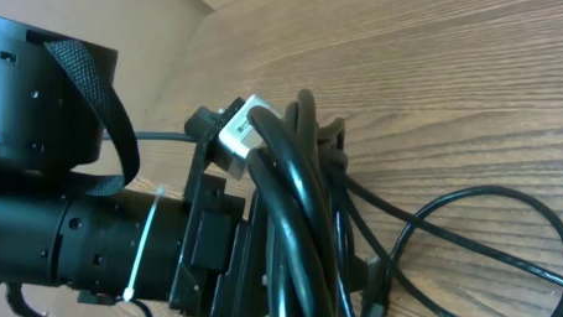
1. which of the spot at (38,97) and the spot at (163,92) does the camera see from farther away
The spot at (163,92).
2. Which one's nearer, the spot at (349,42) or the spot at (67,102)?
The spot at (67,102).
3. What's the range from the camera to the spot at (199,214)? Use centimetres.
Approx. 19.0 centimeters.
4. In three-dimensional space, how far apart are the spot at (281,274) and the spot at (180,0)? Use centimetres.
Approx. 92.2 centimeters.
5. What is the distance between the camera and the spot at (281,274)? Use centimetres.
Approx. 7.1 centimeters.
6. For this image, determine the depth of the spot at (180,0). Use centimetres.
Approx. 89.5 centimeters.
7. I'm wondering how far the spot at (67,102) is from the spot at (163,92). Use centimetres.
Approx. 72.2 centimeters.
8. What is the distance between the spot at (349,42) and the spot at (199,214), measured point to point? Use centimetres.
Approx. 30.5 centimeters.
